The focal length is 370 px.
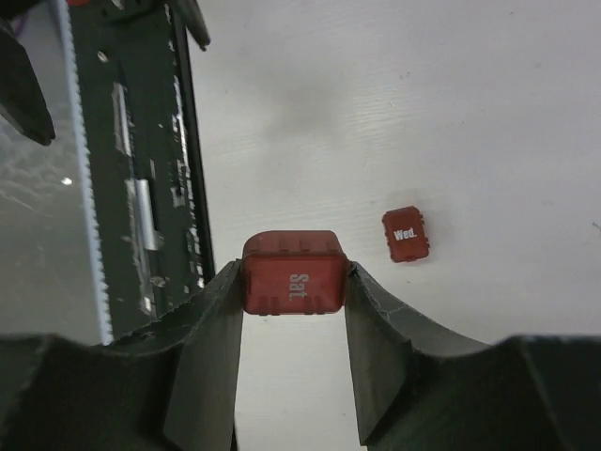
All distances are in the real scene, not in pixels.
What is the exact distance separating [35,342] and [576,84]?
0.331 metres

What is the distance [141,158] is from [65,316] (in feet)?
0.632

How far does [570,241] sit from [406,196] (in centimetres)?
11.9

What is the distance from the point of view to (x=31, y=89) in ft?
0.461

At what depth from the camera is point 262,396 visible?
1.092 feet

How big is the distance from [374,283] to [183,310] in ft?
0.188

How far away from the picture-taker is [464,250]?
0.281m

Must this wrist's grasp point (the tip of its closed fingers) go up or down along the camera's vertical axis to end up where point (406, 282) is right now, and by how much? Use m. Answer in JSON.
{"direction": "down", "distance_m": 0.028}

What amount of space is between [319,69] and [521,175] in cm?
17.8

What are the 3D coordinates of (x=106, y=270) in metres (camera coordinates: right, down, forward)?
(-0.197, 0.044, 0.371)

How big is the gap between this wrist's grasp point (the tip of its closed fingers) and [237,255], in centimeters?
19.3

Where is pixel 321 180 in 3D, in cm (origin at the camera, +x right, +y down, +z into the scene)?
(1.8, -3.9, 31.0)

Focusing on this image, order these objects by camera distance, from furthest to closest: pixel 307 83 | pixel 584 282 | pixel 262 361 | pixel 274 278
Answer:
1. pixel 262 361
2. pixel 307 83
3. pixel 584 282
4. pixel 274 278

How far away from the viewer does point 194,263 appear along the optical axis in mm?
345

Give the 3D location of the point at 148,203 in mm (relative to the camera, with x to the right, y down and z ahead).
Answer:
(-147, -23, 355)

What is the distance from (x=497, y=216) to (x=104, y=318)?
37.7 cm

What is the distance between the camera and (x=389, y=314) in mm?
91

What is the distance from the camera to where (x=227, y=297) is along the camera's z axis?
106 millimetres

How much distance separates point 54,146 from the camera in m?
0.383

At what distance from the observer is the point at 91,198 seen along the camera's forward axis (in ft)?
1.222

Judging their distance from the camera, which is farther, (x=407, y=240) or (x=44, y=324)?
(x=44, y=324)

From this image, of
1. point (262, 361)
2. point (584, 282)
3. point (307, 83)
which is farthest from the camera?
point (262, 361)

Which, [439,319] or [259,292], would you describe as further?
[439,319]

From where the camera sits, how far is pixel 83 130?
1.220 feet

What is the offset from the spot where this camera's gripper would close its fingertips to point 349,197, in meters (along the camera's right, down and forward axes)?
(0.043, -0.041, 0.154)

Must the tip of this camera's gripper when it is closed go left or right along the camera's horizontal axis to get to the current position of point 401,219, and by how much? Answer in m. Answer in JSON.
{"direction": "right", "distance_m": 0.077}

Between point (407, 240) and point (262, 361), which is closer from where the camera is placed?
point (407, 240)
